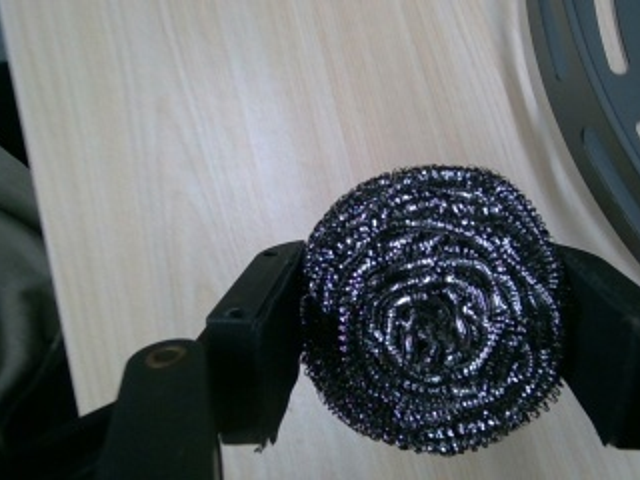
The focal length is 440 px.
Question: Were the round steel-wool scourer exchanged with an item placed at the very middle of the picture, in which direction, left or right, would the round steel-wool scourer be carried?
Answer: left

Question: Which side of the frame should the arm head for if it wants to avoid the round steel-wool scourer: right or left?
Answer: left

